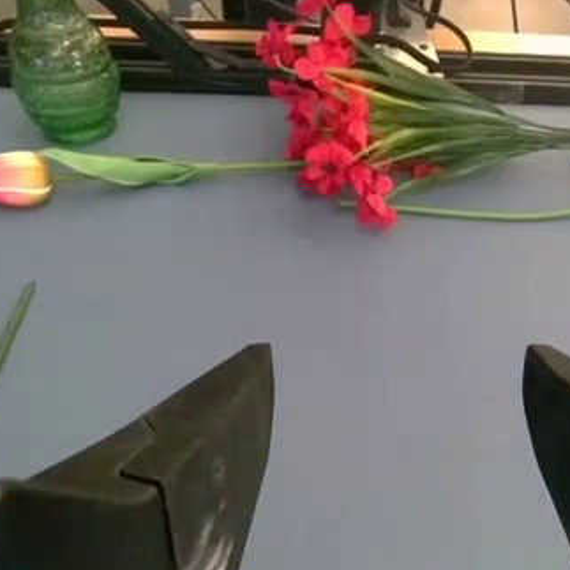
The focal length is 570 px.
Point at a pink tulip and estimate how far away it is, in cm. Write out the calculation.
Location: (9, 173)
Edges: (12, 152), (12, 205)
Span in pixels = 205 − 152 = 53 px
Actual span ≈ 3.4 cm
Depth = focal length × actual span ÷ span in pixels = 570 × 3.4 ÷ 53 = 36.6 cm
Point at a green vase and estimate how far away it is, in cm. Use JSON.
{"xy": [64, 69], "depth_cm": 39.5}
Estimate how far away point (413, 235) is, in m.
0.381
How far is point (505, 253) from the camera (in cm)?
37.3
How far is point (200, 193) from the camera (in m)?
0.400
